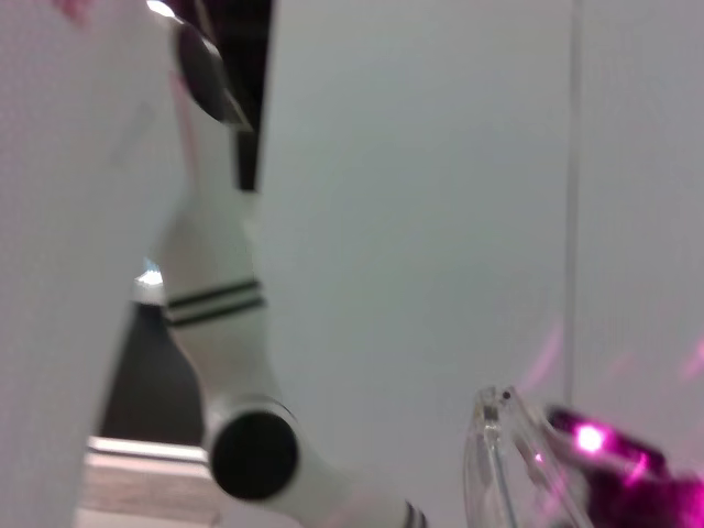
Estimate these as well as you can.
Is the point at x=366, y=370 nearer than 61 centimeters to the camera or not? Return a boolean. False
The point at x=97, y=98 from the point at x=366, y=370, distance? 57.1 centimeters.
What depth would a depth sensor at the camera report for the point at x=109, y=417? 409.4 centimeters.
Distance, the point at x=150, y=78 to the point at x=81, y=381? 14.4 centimeters.
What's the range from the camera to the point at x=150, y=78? 32.1 centimeters.
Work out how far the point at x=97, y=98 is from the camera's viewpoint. 26.7 centimeters.
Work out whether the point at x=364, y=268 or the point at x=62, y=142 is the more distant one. The point at x=364, y=268.
